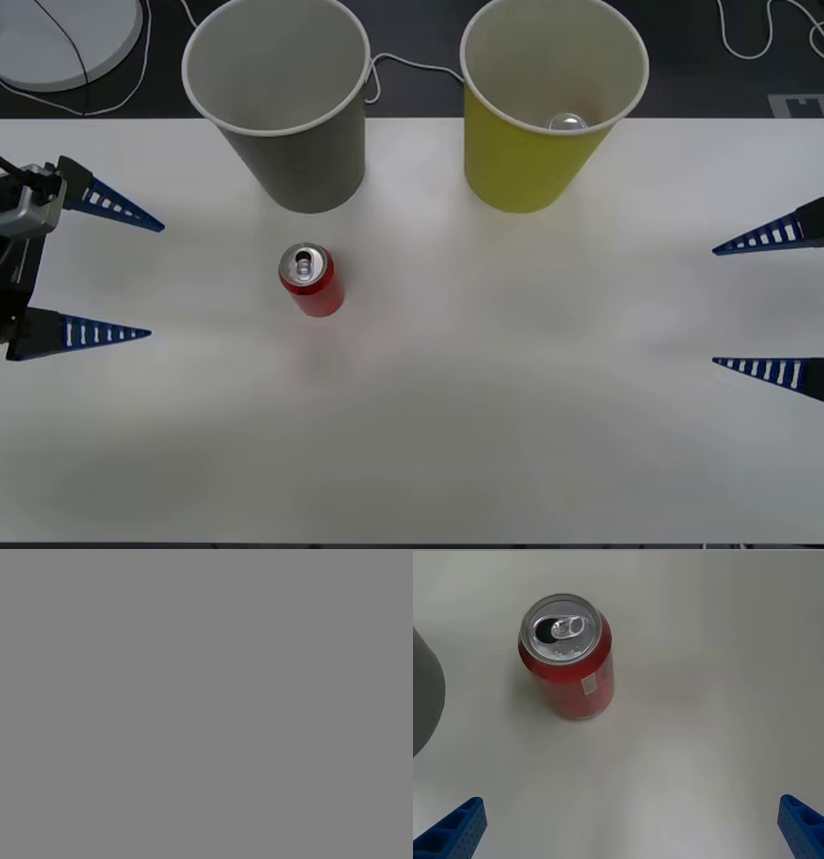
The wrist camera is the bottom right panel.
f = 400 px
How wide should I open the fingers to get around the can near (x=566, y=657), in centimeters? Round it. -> Roughly 6 cm.
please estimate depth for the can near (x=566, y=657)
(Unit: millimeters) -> Roughly 267 mm.
